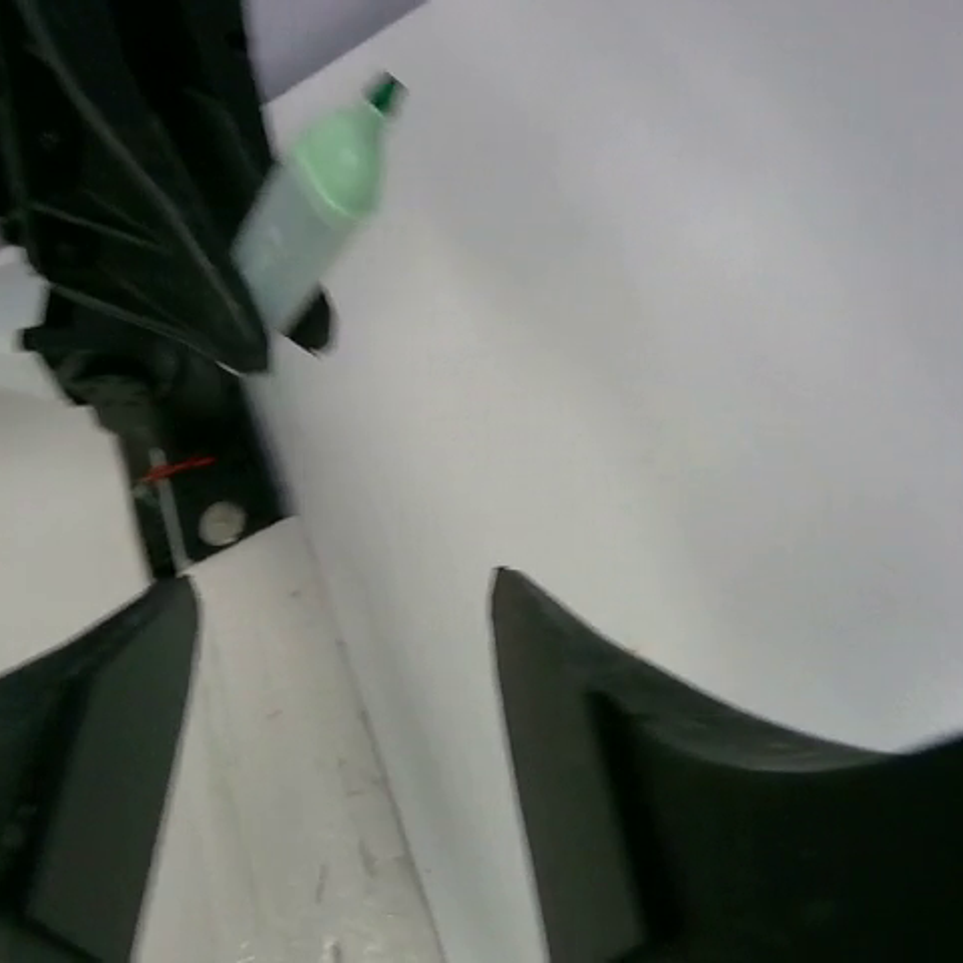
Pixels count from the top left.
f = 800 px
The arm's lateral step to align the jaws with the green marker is 5 millimeters to the left.
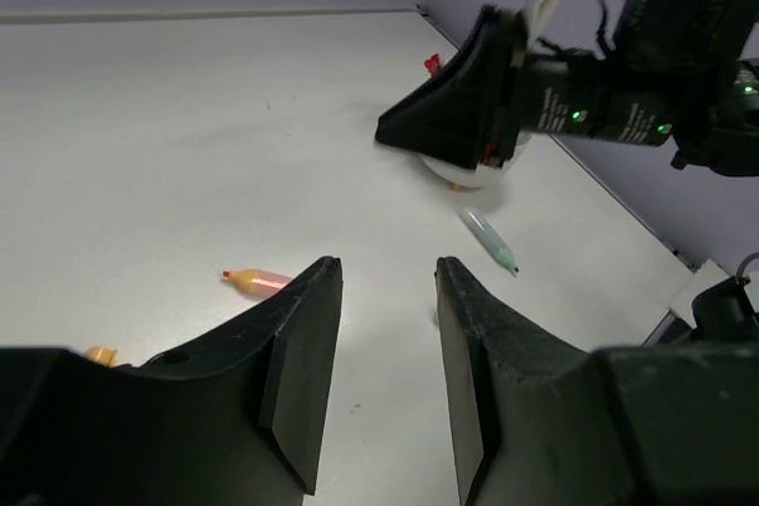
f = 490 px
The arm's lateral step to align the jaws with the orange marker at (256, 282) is 129 millimeters to the left.
